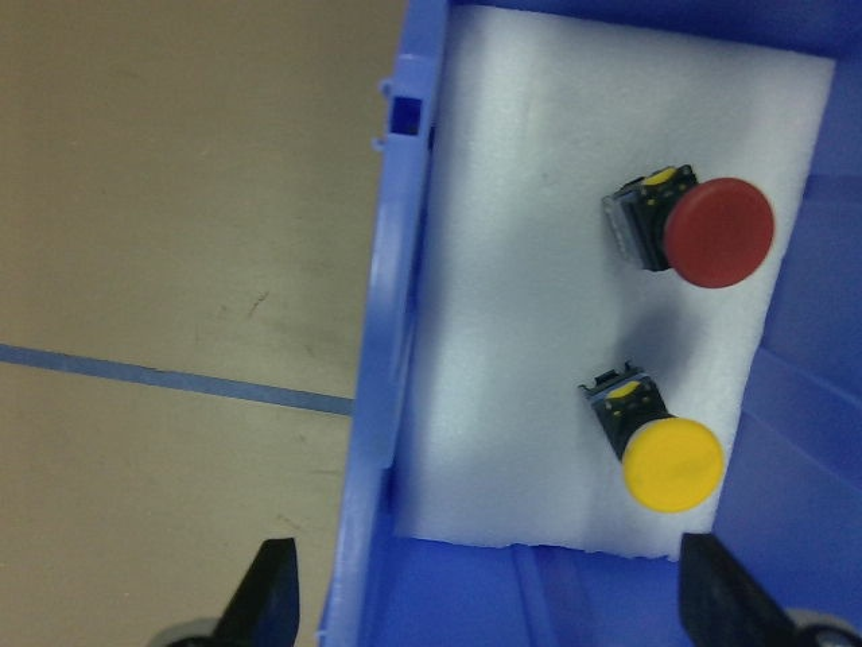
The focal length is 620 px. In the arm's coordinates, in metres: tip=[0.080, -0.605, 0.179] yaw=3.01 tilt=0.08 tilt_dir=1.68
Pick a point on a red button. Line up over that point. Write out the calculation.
Red button: pixel (719, 228)
Where the gripper would land: (456, 386)
Error right in the image ≈ 0.088 m
Error up in the image ≈ 0.078 m
Image right, in the arm's axes = (cos(yaw), sin(yaw)) = (cos(3.01), sin(3.01)) = (-0.991, 0.131)
Image up, in the arm's axes = (-sin(yaw), cos(yaw)) = (-0.131, -0.991)
Move = error right × image right + error up × image up = 0.088 × (-0.991, 0.131) + 0.078 × (-0.131, -0.991) = (-0.097, -0.066) m
Target = tip + move = (0.080, -0.605) + (-0.097, -0.066) = (-0.017, -0.671) m
Distance to move = √((-0.097)² + (-0.066)²) = 0.117 m
Lined up before the move (within 0.02 m)? 0.117 ≥ 0.02, so no
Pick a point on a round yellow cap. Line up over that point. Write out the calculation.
Round yellow cap: pixel (675, 457)
Where the gripper would land: (456, 386)
Error right in the image ≈ 0.079 m
Error up in the image ≈ -0.007 m
Image right, in the arm's axes = (cos(yaw), sin(yaw)) = (cos(3.01), sin(3.01)) = (-0.991, 0.131)
Image up, in the arm's axes = (-sin(yaw), cos(yaw)) = (-0.131, -0.991)
Move = error right × image right + error up × image up = 0.079 × (-0.991, 0.131) + (-0.007) × (-0.131, -0.991) = (-0.077, 0.017) m
Target = tip + move = (0.080, -0.605) + (-0.077, 0.017) = (0.003, -0.588) m
Distance to move = √((-0.077)² + 0.017²) = 0.079 m
Lined up before the move (within 0.02 m)? 0.079 ≥ 0.02, so no
